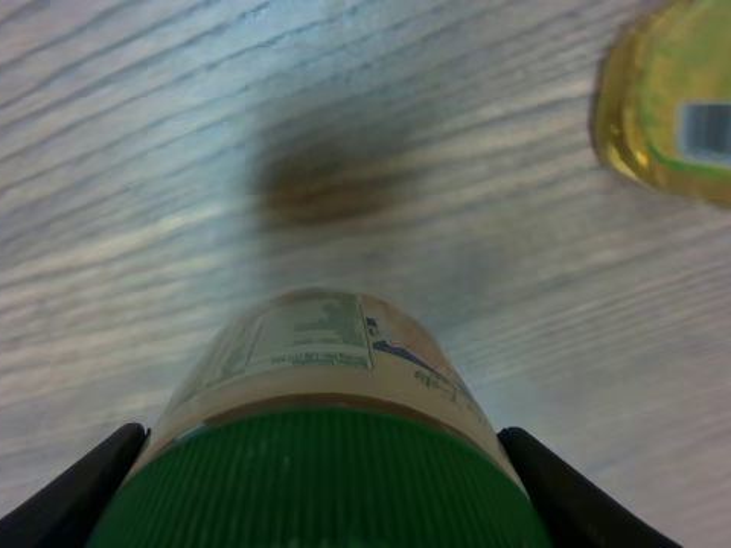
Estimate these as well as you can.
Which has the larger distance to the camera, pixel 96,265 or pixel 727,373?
pixel 727,373
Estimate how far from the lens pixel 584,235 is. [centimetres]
about 19.8cm
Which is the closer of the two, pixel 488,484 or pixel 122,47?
pixel 488,484
